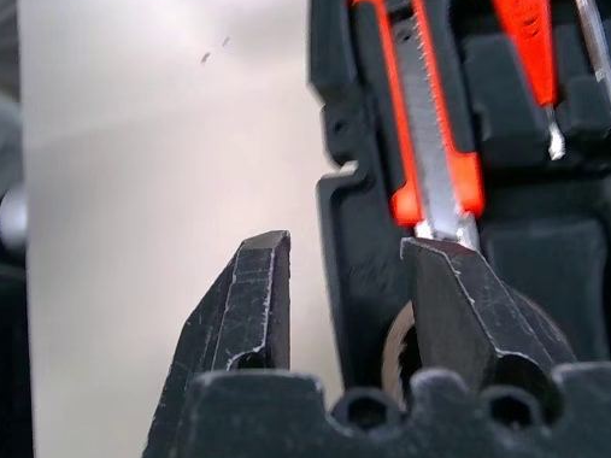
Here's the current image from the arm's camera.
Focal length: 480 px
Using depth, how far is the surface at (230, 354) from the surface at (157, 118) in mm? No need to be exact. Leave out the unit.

156

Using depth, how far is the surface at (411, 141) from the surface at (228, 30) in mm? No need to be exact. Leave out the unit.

102

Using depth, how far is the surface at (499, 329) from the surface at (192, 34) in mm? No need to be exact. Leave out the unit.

190

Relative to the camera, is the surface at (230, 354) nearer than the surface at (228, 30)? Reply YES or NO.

YES

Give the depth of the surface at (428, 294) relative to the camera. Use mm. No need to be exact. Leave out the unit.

104

